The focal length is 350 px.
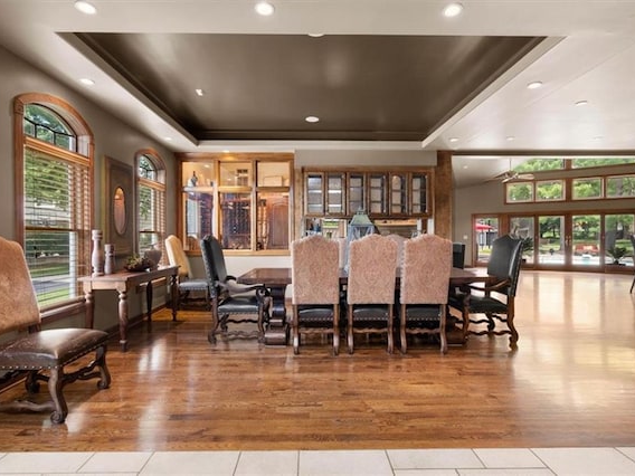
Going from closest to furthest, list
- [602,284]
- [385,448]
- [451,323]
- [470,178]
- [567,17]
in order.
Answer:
[385,448] → [567,17] → [451,323] → [602,284] → [470,178]

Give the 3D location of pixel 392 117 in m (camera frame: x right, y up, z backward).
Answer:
(1.16, 1.84, -5.34)

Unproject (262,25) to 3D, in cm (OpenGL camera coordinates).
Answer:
(-40, 155, -255)

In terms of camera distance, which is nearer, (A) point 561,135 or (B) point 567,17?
(B) point 567,17

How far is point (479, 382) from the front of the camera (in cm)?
281

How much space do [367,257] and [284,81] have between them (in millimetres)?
2256

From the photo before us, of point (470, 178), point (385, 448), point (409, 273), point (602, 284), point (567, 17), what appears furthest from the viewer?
point (470, 178)

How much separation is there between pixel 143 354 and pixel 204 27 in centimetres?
301

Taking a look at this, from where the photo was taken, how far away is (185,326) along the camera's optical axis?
4592 millimetres

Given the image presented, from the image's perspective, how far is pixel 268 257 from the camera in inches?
252

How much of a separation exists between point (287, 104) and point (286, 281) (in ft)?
8.27

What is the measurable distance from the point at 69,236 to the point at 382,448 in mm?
3624

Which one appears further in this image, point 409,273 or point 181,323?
point 181,323

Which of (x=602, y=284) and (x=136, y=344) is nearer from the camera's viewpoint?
(x=136, y=344)

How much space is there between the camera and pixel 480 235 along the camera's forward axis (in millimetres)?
12597

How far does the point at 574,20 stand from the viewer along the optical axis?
2.47m

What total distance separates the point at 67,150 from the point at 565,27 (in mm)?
4540

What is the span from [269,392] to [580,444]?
1977mm

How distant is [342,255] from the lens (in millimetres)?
4839

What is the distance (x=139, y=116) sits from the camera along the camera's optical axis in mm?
4449

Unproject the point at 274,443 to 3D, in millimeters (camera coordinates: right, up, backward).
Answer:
(-247, -1181, -2015)

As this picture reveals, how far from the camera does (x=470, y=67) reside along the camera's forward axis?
146 inches

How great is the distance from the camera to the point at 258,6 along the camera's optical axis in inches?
91.7
